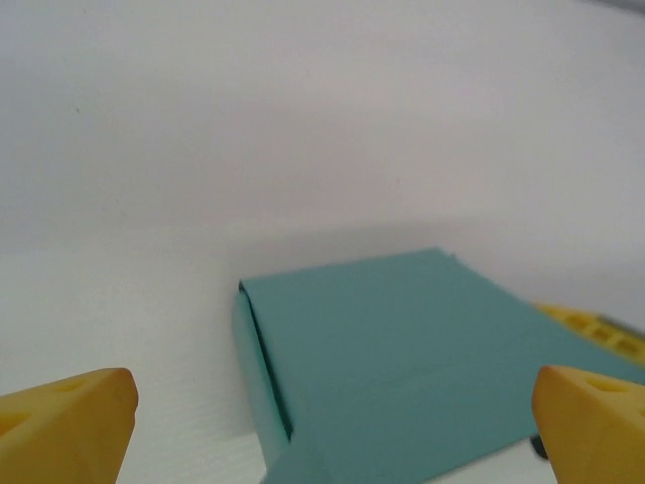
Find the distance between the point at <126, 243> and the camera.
23.6 cm.
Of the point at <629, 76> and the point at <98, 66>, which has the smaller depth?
The point at <98, 66>.
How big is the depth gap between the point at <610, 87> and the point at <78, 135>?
25.2 cm.
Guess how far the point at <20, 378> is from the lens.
20.0 cm.
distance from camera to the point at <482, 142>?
37.6 cm.
